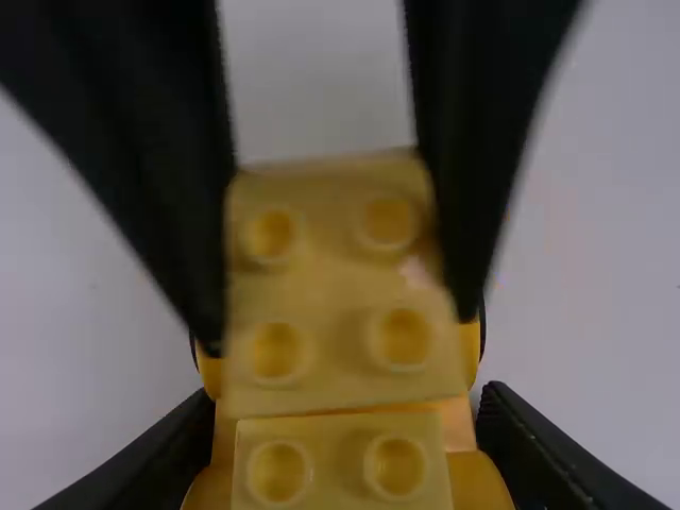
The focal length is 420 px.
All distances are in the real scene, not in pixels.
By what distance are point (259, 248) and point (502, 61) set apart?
0.130ft

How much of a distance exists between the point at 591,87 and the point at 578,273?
0.251ft

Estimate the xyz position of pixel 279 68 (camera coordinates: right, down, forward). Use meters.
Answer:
(-0.026, -0.072, 0.156)

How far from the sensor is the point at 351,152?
137 millimetres

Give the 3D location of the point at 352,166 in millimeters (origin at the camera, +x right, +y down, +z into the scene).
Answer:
(0, -14, 63)

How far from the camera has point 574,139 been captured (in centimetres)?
13.8

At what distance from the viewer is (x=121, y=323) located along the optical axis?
112 mm

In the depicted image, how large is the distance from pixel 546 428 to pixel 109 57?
77mm

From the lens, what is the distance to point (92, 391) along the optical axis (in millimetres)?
104

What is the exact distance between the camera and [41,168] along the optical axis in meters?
0.136

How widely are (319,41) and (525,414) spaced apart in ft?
0.493

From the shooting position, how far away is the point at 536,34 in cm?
3.7

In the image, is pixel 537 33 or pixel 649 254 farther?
pixel 649 254

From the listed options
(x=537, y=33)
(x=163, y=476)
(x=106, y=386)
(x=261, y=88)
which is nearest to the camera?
(x=537, y=33)

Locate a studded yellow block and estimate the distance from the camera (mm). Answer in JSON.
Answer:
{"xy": [340, 462], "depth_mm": 55}

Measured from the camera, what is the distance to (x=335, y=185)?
6.3 cm

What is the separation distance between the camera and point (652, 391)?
102 mm

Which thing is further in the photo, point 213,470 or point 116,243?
point 116,243

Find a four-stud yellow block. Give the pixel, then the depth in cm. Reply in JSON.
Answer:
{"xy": [338, 288], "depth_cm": 5.9}
